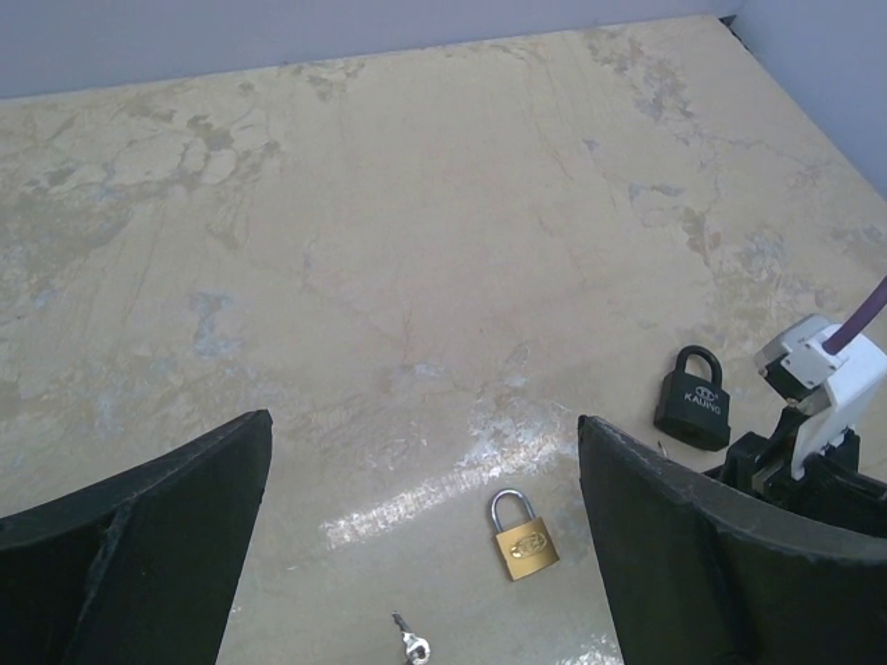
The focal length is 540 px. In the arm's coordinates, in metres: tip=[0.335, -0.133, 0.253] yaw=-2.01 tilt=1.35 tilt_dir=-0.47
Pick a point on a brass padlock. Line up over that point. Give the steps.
Brass padlock: at (523, 534)
Where the gripper would land: (374, 549)
Error right in the image ≈ 0.100 m
Error up in the image ≈ 0.011 m
Image right, in the arm's axes = (cos(yaw), sin(yaw)) = (cos(-2.01), sin(-2.01)) = (-0.425, -0.905)
Image up, in the arm's axes = (-sin(yaw), cos(yaw)) = (0.905, -0.425)
Move = error right × image right + error up × image up = 0.100 × (-0.425, -0.905) + 0.011 × (0.905, -0.425) = (-0.033, -0.095) m
New position = tip + move = (0.335, -0.133) + (-0.033, -0.095) = (0.302, -0.228) m
Length of the move = √((-0.033)² + (-0.095)²) = 0.101 m
Lined up before the move (within 0.02 m)? 0.101 ≥ 0.02, so no
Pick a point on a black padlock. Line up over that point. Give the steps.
Black padlock: at (693, 398)
Where the gripper would land: (374, 549)
Error right in the image ≈ 0.243 m
Error up in the image ≈ 0.115 m
Image right, in the arm's axes = (cos(yaw), sin(yaw)) = (cos(-2.01), sin(-2.01)) = (-0.425, -0.905)
Image up, in the arm's axes = (-sin(yaw), cos(yaw)) = (0.905, -0.425)
Move = error right × image right + error up × image up = 0.243 × (-0.425, -0.905) + 0.115 × (0.905, -0.425) = (0.001, -0.269) m
New position = tip + move = (0.335, -0.133) + (0.001, -0.269) = (0.336, -0.402) m
Length of the move = √(0.001² + (-0.269)²) = 0.269 m
Lined up before the move (within 0.02 m)? 0.269 ≥ 0.02, so no
